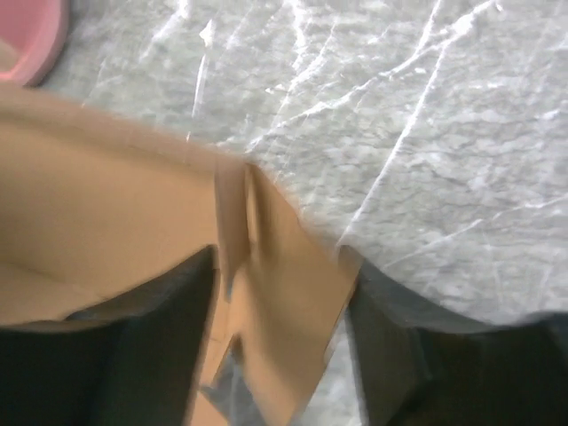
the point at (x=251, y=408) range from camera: 27.8 cm.
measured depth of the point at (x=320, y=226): 29.0 cm.
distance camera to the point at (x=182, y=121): 32.7 cm.
